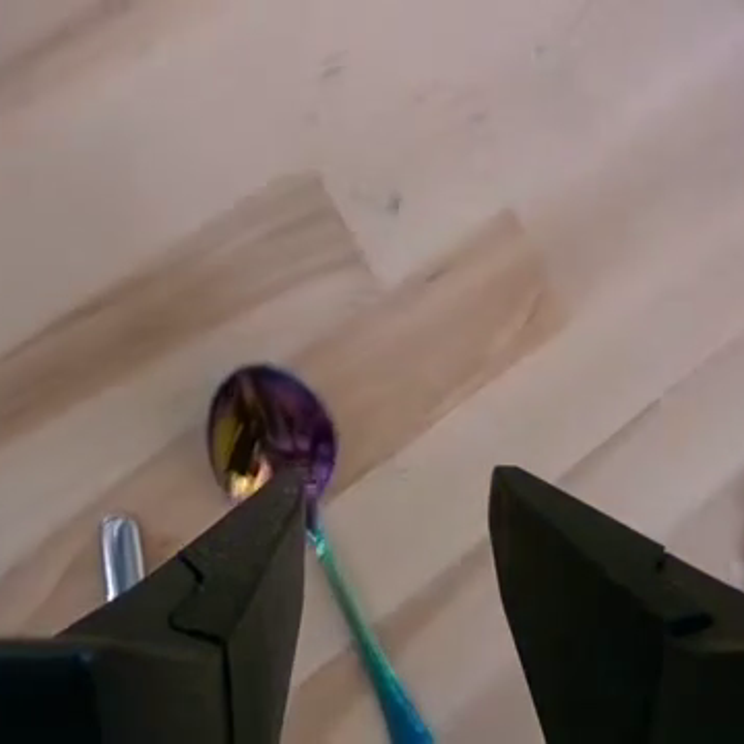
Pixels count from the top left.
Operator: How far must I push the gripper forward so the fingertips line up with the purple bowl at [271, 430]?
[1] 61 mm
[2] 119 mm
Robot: [1] 61 mm
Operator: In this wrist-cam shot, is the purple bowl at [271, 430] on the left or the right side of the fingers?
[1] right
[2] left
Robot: [2] left
